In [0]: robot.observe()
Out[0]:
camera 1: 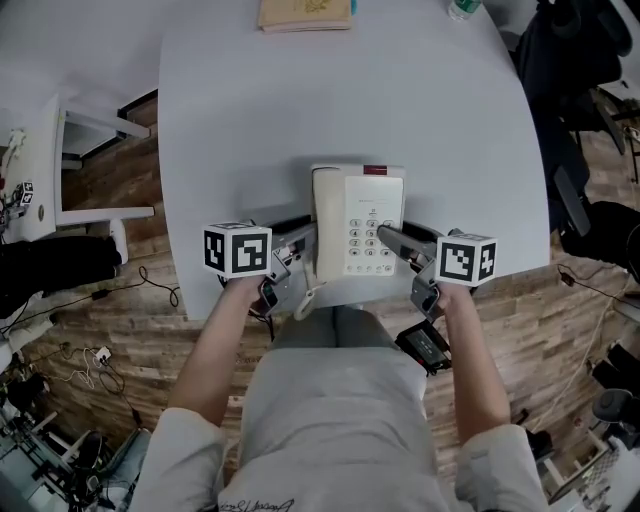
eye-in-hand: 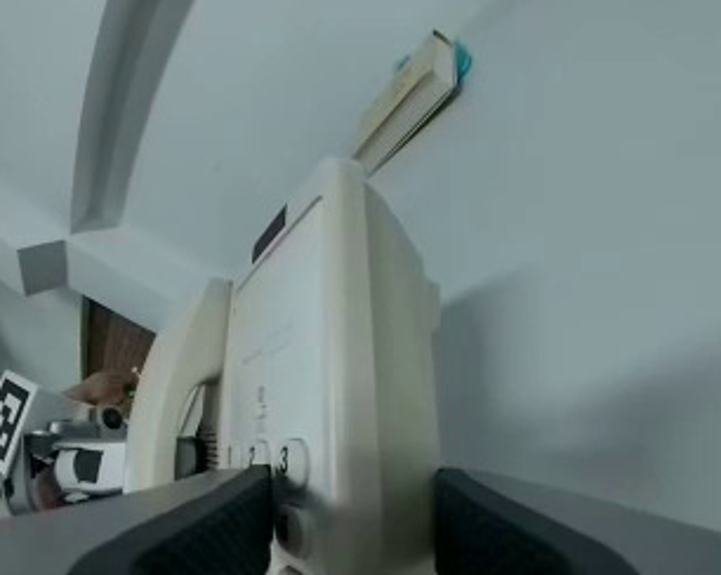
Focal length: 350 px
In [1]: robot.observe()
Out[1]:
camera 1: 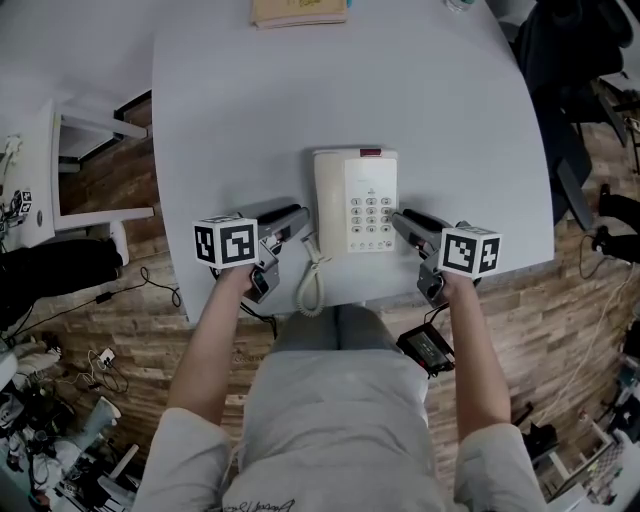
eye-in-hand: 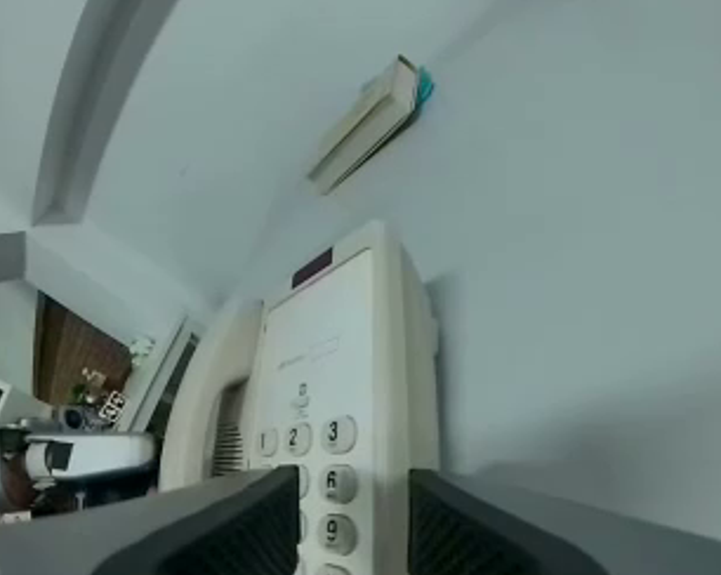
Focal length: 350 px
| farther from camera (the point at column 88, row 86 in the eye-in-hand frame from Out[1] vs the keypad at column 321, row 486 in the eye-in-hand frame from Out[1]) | the point at column 88, row 86 in the eye-in-hand frame from Out[1] |
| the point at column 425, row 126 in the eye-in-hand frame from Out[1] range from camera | 44.6 centimeters |
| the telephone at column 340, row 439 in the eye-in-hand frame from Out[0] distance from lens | 8.4 centimeters |
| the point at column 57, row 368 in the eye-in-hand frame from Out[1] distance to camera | 244.0 centimeters |
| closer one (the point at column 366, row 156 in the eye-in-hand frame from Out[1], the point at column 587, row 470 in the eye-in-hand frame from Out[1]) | the point at column 587, row 470 in the eye-in-hand frame from Out[1] |
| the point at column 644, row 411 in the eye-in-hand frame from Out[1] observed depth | 10.1 centimeters |
